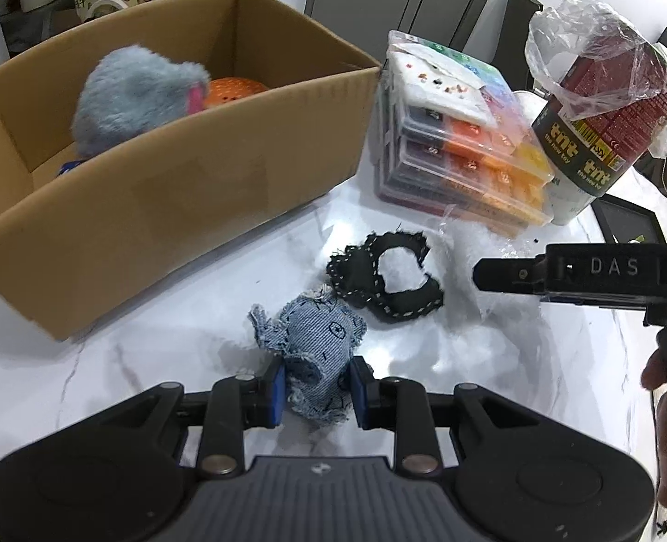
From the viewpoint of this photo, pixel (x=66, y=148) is 0.188 metres away.
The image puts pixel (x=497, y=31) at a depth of 1.205 metres.
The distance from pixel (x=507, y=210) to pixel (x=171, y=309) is 0.228 metres.
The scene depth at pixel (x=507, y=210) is 0.222 metres.
